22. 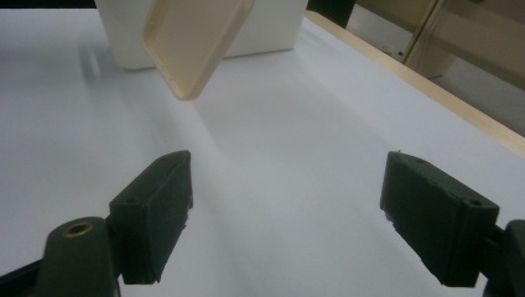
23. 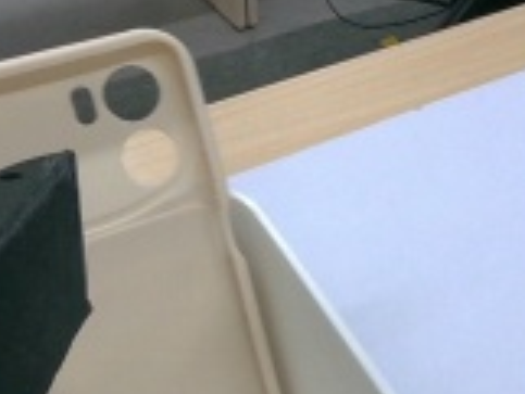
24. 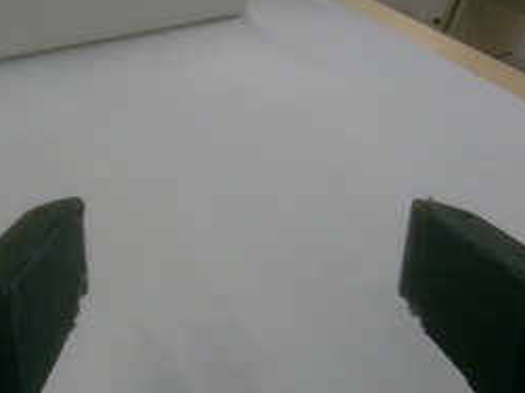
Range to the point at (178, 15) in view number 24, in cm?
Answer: 38.4 centimeters
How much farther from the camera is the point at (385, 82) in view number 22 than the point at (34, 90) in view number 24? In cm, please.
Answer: 9.4 centimeters
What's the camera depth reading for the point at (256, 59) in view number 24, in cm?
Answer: 37.5 centimeters
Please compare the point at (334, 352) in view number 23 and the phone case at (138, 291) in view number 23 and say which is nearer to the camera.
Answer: The point at (334, 352) in view number 23
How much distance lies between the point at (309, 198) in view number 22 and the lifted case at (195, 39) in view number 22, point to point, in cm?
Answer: 15.4 centimeters
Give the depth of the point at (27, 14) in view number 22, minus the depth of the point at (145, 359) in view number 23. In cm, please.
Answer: 15.8 centimeters
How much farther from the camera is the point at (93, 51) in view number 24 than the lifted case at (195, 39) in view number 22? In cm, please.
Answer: 14.9 centimeters
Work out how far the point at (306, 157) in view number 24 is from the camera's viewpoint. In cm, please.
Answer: 29.0 centimeters
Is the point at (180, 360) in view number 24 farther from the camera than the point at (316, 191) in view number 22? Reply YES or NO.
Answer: NO
